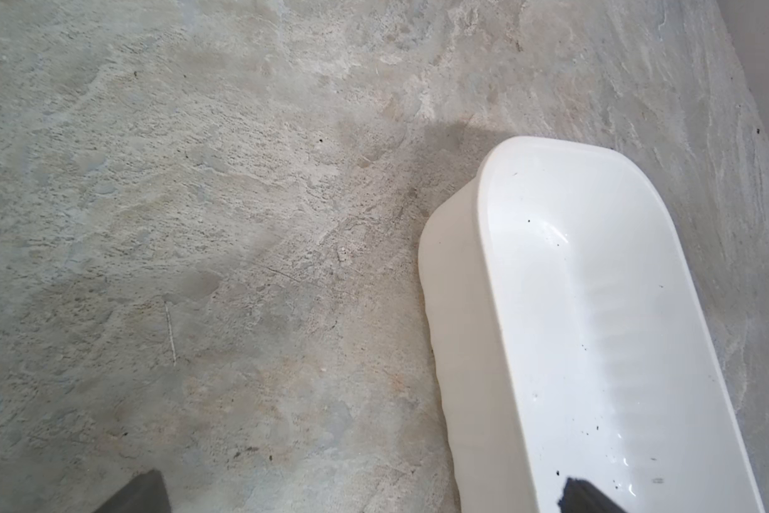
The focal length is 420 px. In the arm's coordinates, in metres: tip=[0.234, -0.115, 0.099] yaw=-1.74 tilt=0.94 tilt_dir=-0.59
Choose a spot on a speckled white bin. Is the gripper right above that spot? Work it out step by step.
Speckled white bin: pixel (582, 383)
Where the gripper would land: (261, 439)
Error right in the picture: about 0.211 m
Error up in the picture: about 0.024 m
Picture right, in the arm's axes = (cos(yaw), sin(yaw)) = (cos(-1.74), sin(-1.74)) = (-0.168, -0.986)
Picture up, in the arm's axes = (-sin(yaw), cos(yaw)) = (0.986, -0.168)
Move = error right * picture right + error up * picture up = 0.211 * (-0.168, -0.986) + 0.024 * (0.986, -0.168) = (-0.012, -0.212) m
Target = tip + move = (0.234, -0.115) + (-0.012, -0.212) = (0.222, -0.327) m
Distance to move = sqrt((-0.012)^2 + (-0.212)^2) = 0.212 m
Lined up (within 0.02 m)? 0.212 >= 0.02, so no
